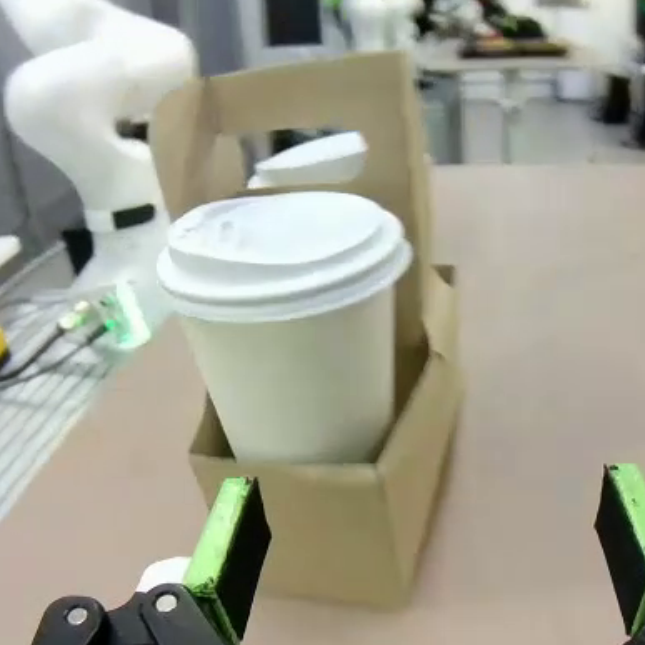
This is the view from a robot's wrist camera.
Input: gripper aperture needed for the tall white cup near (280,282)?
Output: 7 centimetres
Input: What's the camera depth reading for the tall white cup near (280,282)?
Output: 18 centimetres
